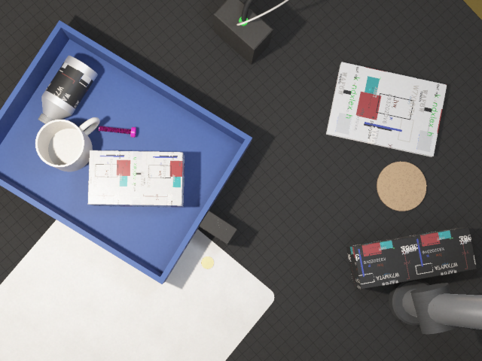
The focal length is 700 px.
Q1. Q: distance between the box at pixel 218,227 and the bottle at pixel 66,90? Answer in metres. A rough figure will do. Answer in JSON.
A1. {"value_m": 0.4}

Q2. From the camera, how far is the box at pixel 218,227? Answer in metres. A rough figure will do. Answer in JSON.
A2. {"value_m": 1.2}

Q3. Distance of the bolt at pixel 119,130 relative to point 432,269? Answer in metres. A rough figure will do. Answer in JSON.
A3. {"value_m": 0.6}

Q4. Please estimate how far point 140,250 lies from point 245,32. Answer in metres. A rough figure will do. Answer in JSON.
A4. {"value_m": 0.4}

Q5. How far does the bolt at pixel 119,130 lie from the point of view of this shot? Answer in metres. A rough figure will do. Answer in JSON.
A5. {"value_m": 1.3}

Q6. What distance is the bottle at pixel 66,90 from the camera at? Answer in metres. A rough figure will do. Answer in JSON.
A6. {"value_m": 1.2}

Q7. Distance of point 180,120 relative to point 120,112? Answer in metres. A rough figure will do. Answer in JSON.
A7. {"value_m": 0.1}

